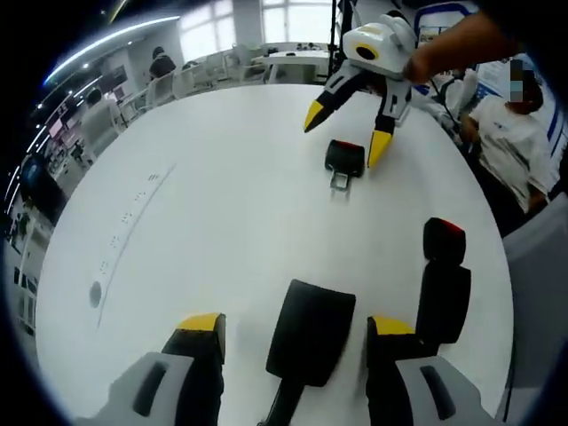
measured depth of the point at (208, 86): 220 cm
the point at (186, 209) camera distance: 20 cm
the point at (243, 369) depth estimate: 12 cm
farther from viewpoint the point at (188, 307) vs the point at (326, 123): The point at (326, 123)
